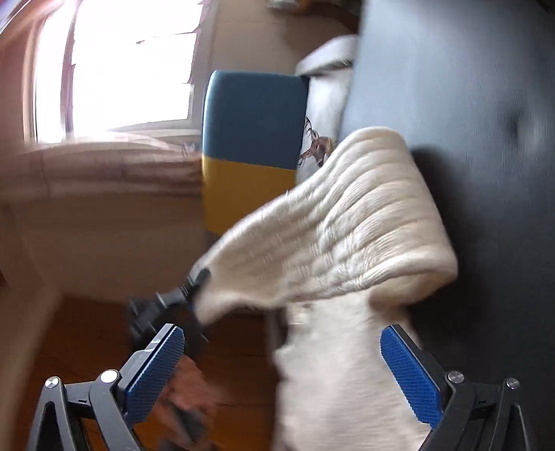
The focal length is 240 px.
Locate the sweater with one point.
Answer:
(343,231)

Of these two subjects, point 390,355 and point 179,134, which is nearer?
point 390,355

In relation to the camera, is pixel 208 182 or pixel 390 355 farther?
pixel 208 182

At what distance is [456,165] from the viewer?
119mm

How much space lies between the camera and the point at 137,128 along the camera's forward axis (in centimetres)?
110.4

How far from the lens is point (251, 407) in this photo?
3.814ft

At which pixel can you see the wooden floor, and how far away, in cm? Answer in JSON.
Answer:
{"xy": [235, 354], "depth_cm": 150.8}

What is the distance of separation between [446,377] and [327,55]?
587mm

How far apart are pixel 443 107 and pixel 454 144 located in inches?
1.25

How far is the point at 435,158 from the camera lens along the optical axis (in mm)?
141

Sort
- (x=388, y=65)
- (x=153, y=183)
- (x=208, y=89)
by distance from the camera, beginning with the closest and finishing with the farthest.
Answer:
(x=388, y=65) < (x=208, y=89) < (x=153, y=183)

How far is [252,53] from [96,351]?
2.149 meters

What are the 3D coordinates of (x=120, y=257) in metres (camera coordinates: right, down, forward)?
(-1.127, 0.196, 1.435)

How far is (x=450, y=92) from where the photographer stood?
4.56 inches

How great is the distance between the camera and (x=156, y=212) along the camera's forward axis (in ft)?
4.357

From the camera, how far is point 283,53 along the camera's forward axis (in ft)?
3.090

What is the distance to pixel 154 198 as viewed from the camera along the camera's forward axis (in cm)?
128.1

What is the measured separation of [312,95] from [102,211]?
1388 mm

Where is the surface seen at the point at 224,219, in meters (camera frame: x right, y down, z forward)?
(-0.252, -0.033, 1.129)

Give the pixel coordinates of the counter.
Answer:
(493, 99)
